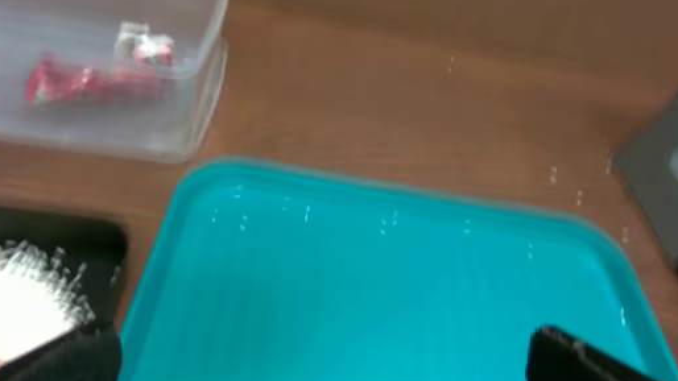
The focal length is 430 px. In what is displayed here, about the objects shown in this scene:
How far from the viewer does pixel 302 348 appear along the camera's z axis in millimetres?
300

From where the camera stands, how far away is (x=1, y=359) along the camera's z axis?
0.825 feet

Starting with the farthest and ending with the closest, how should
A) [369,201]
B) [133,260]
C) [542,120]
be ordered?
[542,120] > [369,201] > [133,260]

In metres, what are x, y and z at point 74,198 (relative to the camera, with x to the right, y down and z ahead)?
(-0.215, 0.006, 0.340)

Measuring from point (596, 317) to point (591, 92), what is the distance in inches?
15.40

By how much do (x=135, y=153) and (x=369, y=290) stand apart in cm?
23.7

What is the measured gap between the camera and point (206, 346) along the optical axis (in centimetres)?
28.7

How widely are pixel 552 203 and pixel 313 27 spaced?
37.8cm

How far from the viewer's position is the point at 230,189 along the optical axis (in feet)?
1.229

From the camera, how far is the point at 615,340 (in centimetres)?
36.1

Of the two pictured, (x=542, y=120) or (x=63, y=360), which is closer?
(x=63, y=360)

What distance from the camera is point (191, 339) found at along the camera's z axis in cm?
28.7

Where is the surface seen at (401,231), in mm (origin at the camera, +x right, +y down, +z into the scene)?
(56, 37, 387)

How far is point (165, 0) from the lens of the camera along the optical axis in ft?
1.432

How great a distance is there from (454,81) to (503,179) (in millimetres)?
175

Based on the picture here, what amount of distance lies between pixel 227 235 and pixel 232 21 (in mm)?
339

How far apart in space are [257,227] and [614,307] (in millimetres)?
320

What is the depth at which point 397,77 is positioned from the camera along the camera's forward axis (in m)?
0.553

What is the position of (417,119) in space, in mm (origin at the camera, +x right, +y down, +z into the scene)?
(91, -83, 503)

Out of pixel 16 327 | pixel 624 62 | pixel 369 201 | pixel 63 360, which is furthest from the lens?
pixel 624 62

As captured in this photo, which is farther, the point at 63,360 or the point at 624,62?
the point at 624,62

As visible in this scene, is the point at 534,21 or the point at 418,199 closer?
the point at 418,199

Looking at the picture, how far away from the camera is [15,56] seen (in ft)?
1.402
